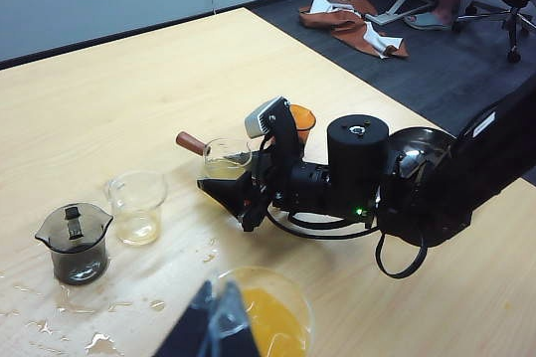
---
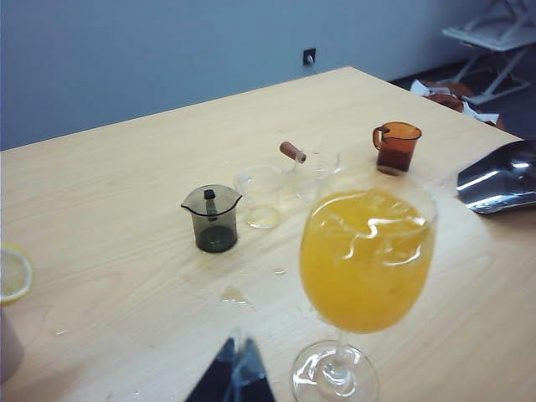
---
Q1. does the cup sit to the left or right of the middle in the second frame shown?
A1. Right.

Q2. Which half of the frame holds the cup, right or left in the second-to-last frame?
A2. Left.

